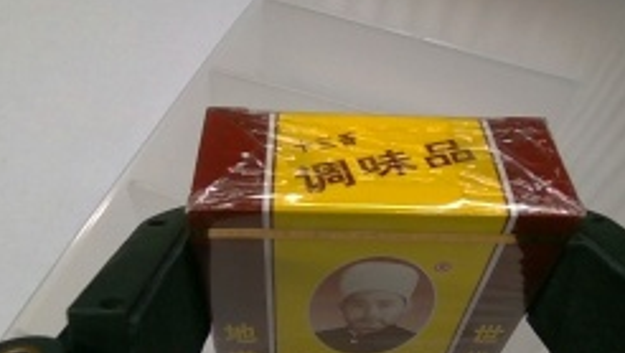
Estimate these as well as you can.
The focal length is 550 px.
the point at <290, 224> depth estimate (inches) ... 3.1
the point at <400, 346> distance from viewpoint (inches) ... 3.8
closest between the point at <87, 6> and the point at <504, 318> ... point at <504, 318>
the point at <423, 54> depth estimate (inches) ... 8.3
